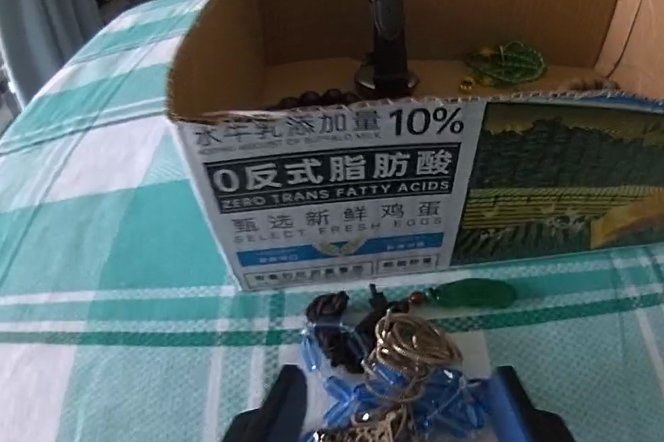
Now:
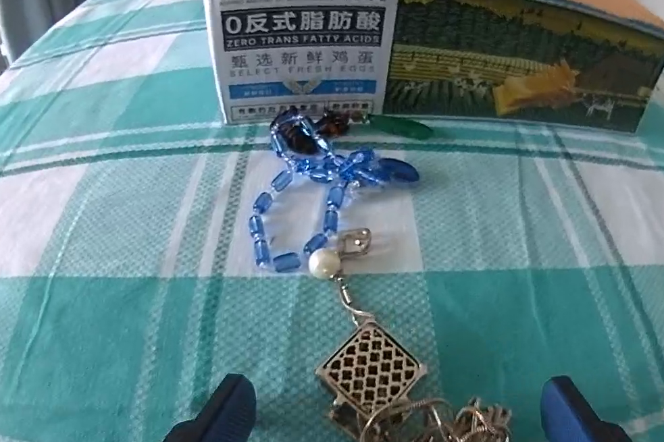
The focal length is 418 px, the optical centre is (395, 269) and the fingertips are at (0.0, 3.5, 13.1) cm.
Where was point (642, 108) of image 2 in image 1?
out of view
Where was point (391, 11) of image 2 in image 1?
[469, 147]
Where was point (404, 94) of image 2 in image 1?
[480, 243]
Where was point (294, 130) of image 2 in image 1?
[334, 341]
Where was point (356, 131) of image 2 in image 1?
[420, 309]
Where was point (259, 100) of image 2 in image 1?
[282, 266]
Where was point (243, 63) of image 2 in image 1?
[251, 226]
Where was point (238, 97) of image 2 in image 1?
[251, 264]
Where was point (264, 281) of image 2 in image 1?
out of view
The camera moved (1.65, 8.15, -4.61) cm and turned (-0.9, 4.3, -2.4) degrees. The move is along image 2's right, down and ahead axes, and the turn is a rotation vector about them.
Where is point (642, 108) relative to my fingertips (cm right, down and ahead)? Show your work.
Match in image 1: out of view, so can't triangulate
Depth by eye ≈ 23.7 cm
Right of the camera ≈ 17.1 cm
Down from the camera ≈ -11.1 cm
Offset = (right, down, depth) - fingertips = (17.1, -11.1, 23.7) - (0.0, 3.5, 13.1) = (17.1, -14.6, 10.6) cm
Between the fingers? no
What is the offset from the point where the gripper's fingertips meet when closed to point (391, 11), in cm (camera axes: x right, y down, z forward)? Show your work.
Match in image 1: (469, 147)
Lens distortion: too large to triangulate
Depth by eye ≈ 16.7 cm
Right of the camera ≈ -0.2 cm
Down from the camera ≈ -11.9 cm
Offset = (right, down, depth) - fingertips = (-0.2, -11.9, 16.7) - (0.0, 3.5, 13.1) = (-0.2, -15.4, 3.6) cm
Between the fingers? no
